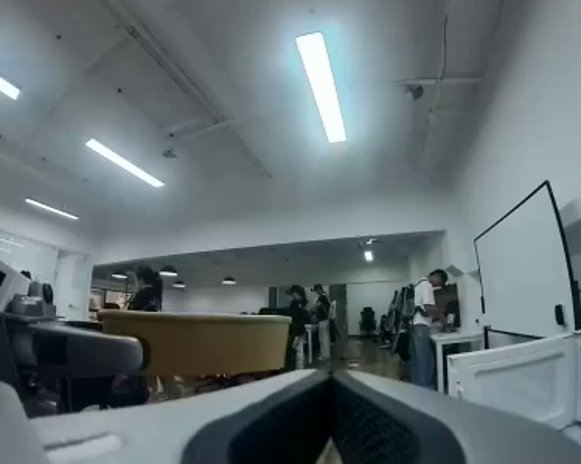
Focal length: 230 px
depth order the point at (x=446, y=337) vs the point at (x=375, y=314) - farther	the point at (x=375, y=314)
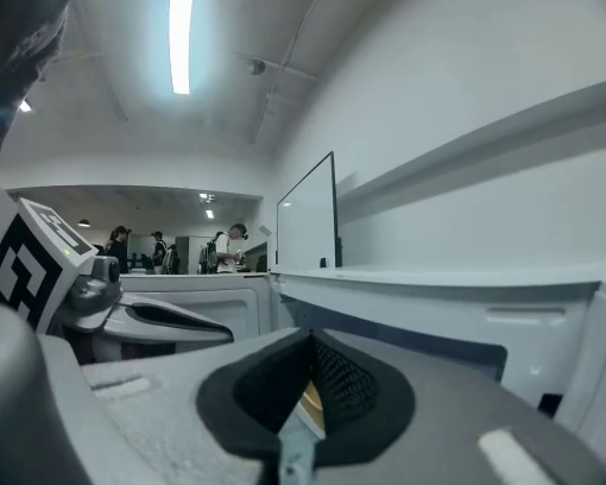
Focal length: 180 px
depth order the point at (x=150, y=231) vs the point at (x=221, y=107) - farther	the point at (x=150, y=231)
